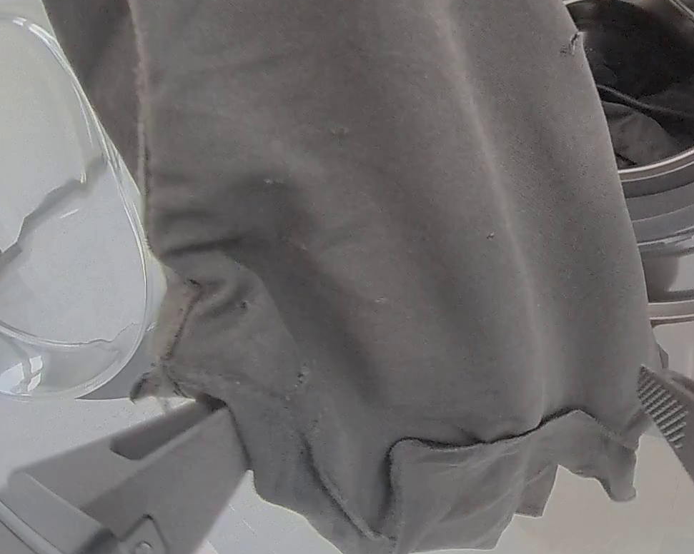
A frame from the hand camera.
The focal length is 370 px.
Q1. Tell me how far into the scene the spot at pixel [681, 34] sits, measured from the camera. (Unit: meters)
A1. 0.233 m.

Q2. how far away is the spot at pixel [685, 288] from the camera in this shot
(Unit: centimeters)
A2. 18.5 cm.

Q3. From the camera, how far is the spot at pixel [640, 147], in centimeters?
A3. 24.6 cm.

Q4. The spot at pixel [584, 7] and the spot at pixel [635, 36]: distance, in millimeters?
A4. 71 mm.

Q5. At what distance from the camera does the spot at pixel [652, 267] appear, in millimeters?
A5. 193 mm.

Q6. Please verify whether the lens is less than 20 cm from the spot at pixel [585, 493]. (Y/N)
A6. N.

